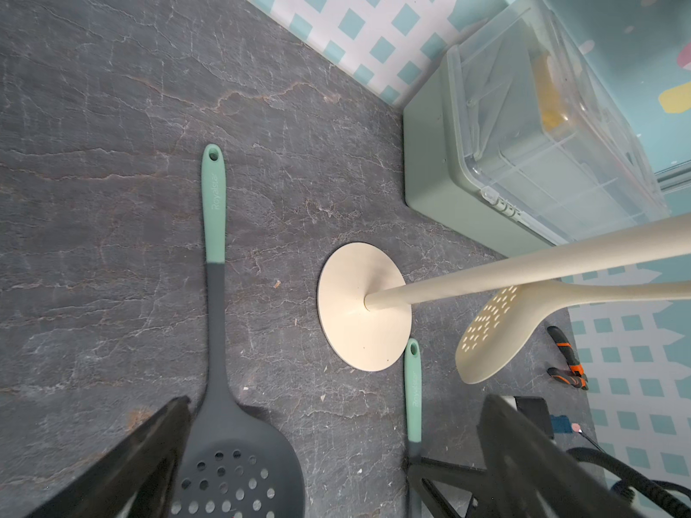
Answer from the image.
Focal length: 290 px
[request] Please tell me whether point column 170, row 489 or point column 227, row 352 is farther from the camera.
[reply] point column 227, row 352
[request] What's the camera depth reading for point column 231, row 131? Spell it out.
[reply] thirty centimetres
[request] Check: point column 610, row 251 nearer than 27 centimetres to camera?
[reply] yes
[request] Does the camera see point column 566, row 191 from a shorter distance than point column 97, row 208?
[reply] no
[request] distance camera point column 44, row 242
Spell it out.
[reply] nineteen centimetres
